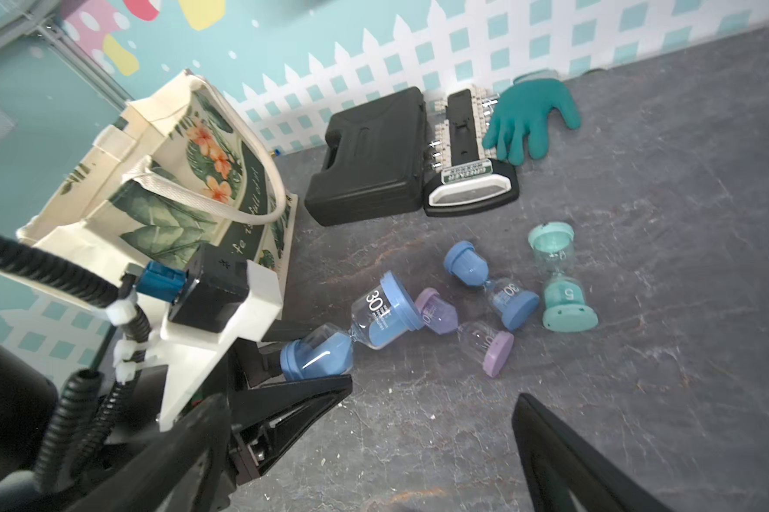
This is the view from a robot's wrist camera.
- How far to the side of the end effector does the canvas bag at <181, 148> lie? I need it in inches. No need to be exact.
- left: 8 inches
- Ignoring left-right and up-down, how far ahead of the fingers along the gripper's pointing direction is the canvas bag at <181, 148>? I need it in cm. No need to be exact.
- about 26 centimetres
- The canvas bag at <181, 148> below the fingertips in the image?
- no
